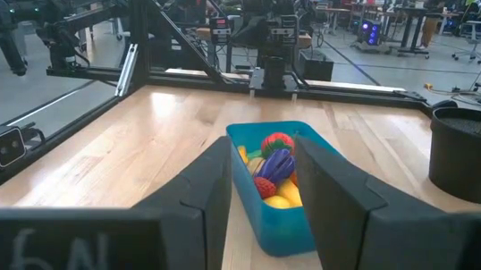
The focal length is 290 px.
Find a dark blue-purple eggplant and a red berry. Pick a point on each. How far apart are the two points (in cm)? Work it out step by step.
Dark blue-purple eggplant: at (277, 170), depth ~ 34.9 cm
Red berry: at (266, 186), depth ~ 32.6 cm
Difference in the image plane ~ 2.0 cm
Depth difference = 34.9 - 32.6 = 2.3 cm
Distance = sqrt(difference in the image plane**2 + depth difference**2) = sqrt(2.0**2 + 2.3**2) = 3.0 cm
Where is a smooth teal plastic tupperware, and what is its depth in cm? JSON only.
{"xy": [281, 228], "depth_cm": 27.7}
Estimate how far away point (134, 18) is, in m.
0.767
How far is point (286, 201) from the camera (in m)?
0.318
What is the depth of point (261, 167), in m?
0.361
